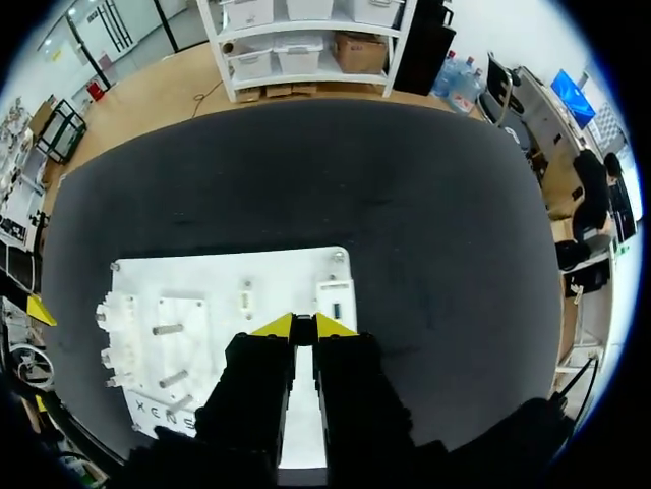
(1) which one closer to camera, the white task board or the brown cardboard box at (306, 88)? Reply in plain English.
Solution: The white task board is the nearer one.
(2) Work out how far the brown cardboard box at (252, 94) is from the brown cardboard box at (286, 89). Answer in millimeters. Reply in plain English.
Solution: Best guess: 223 millimeters.
